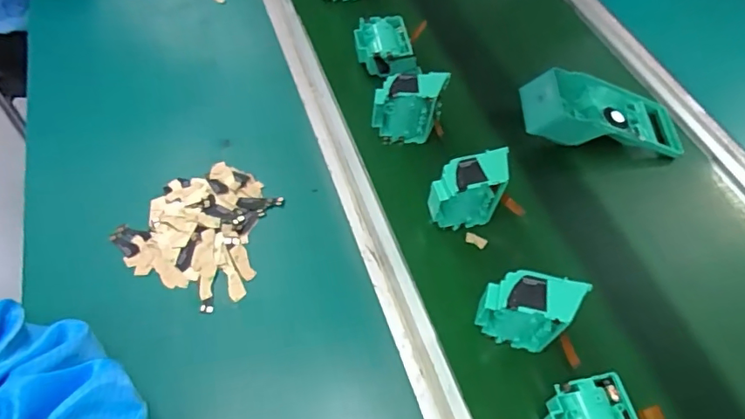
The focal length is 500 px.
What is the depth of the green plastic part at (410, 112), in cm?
55.3
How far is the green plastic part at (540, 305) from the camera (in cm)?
42.7
